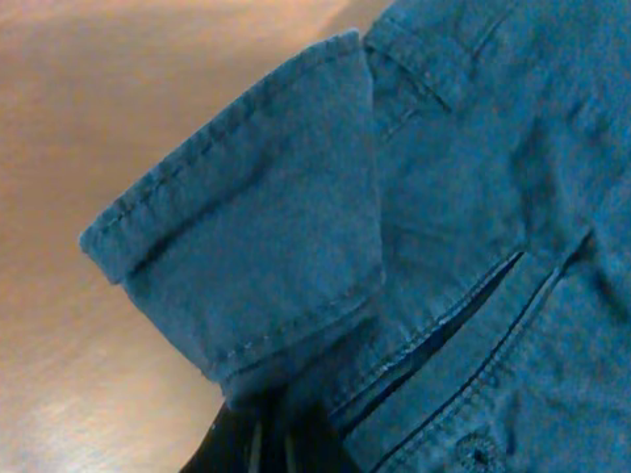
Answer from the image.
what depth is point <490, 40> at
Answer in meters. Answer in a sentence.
The estimated depth of point <490, 40> from the camera is 0.203 m.
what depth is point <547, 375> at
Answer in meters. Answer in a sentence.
The estimated depth of point <547, 375> from the camera is 0.172 m.
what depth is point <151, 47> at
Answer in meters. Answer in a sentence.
The estimated depth of point <151, 47> from the camera is 0.225 m.
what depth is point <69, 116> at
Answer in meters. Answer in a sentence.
The estimated depth of point <69, 116> from the camera is 0.221 m.
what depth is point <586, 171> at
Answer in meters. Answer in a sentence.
The estimated depth of point <586, 171> from the camera is 0.192 m.
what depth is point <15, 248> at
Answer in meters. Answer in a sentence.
The estimated depth of point <15, 248> from the camera is 0.205 m.
